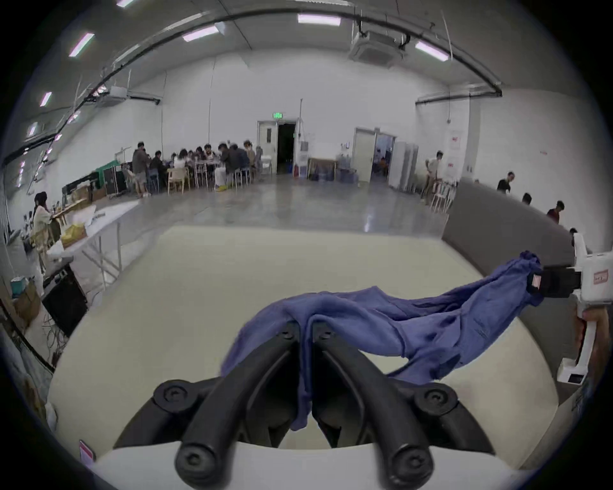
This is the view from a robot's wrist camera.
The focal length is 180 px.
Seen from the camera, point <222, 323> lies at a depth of 48 cm.
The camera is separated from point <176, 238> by 91 cm.
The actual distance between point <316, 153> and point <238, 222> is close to 501 cm.
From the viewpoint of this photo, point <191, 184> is 441 cm away.
